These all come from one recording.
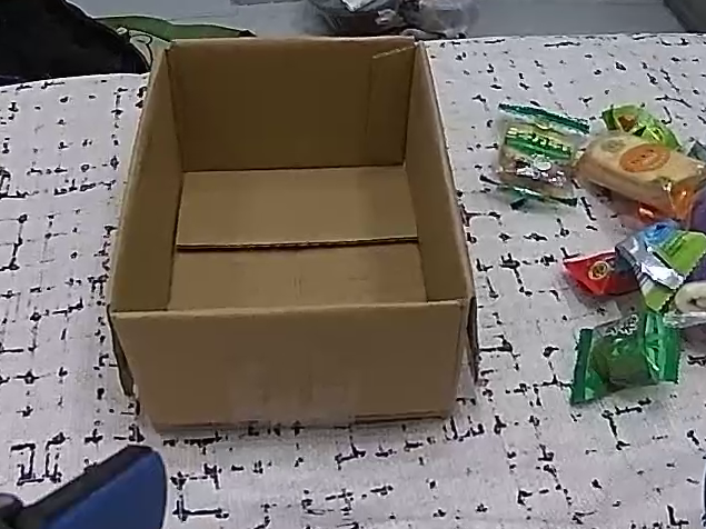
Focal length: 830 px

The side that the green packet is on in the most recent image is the right.
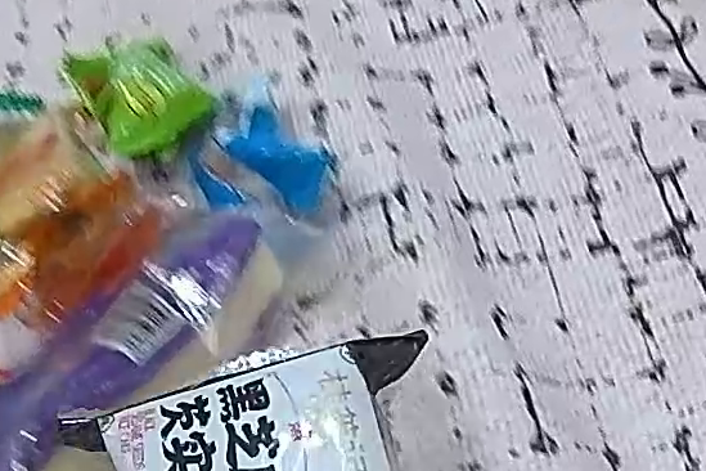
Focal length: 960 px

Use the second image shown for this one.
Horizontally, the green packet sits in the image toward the left.
